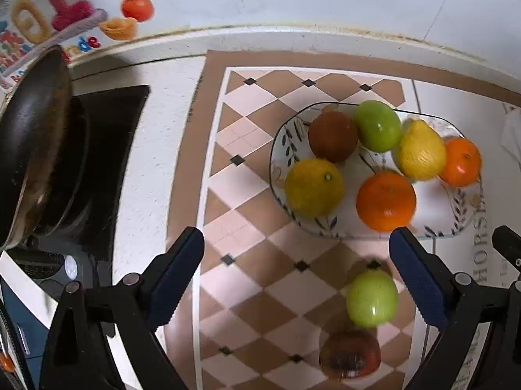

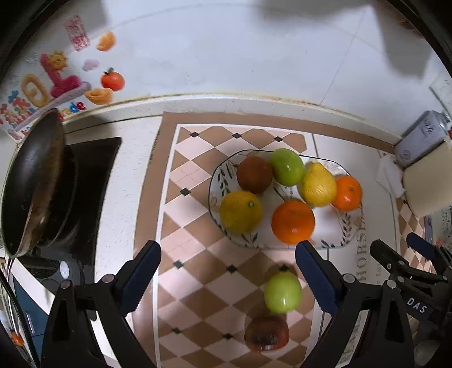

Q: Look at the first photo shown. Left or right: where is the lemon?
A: Right
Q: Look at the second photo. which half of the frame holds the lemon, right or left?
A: Right
